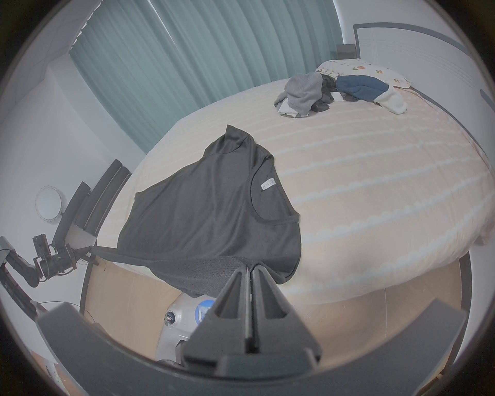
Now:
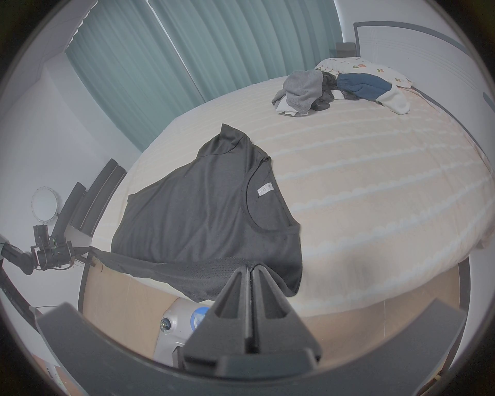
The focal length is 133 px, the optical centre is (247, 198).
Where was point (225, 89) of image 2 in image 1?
[228, 92]
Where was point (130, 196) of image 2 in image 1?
[137, 193]
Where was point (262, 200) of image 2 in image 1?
[265, 194]
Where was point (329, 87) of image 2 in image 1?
[329, 89]
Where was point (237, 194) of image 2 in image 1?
[241, 188]
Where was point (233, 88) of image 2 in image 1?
[235, 90]
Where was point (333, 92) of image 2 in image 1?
[333, 94]
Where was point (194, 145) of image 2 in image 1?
[199, 145]
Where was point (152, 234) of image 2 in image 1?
[160, 228]
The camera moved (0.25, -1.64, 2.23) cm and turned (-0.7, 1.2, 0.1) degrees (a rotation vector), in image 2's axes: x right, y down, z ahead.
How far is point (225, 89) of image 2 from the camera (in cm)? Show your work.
Match in image 1: (228, 92)
Lens distortion: too large to triangulate
Estimated depth: about 123.4 cm
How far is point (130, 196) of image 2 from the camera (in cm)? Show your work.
Match in image 1: (137, 193)
Lens distortion: too large to triangulate
Estimated depth: about 48.4 cm
